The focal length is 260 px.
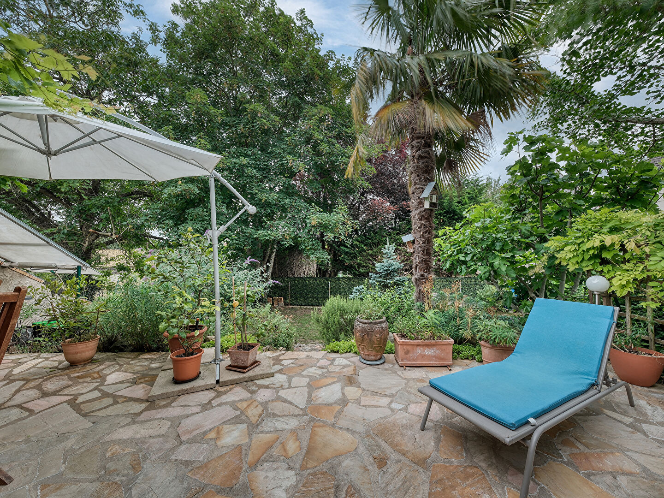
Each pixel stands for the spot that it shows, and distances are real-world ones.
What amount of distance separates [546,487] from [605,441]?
0.83 m

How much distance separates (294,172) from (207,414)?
7090 millimetres

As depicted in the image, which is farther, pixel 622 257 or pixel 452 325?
pixel 452 325

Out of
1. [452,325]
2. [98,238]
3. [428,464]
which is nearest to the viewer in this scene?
[428,464]

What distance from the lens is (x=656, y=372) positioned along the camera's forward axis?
2.57 m

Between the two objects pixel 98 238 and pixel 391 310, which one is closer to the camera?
pixel 391 310

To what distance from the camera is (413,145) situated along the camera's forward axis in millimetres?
4141

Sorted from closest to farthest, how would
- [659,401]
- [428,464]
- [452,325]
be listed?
[428,464] → [659,401] → [452,325]

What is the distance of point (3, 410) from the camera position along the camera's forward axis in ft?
7.55

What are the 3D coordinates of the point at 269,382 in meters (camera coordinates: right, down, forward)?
(-0.68, 1.45, 2.80)

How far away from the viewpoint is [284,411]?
7.46ft

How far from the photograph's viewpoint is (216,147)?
25.4 feet

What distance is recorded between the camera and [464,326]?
146 inches

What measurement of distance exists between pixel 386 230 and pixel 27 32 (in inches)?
430

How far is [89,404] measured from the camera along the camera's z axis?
2404mm

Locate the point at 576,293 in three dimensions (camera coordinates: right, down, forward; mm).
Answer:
(3271, 589, 3453)

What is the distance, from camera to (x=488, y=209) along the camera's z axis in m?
3.45

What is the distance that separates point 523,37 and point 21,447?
707cm

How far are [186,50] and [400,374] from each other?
1029cm

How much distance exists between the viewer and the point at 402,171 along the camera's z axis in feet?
35.6

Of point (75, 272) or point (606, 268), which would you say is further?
point (75, 272)

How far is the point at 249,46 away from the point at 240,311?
28.6ft

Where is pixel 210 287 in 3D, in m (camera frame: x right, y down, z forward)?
(-1.94, 0.60, 4.10)
